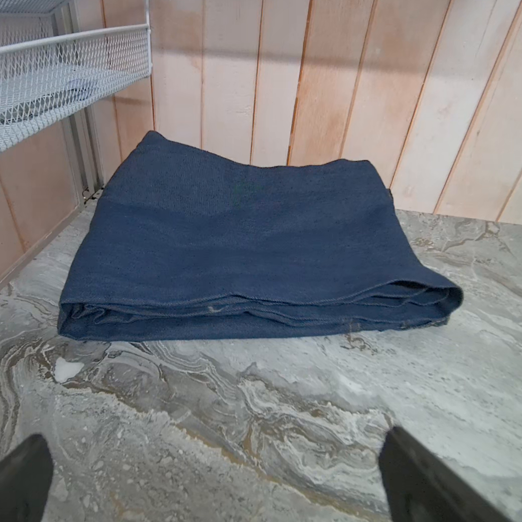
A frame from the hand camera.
lateral correction for the denim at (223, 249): right 1.2 cm
remaining stroke from the gripper tips to the denim: 24.0 cm
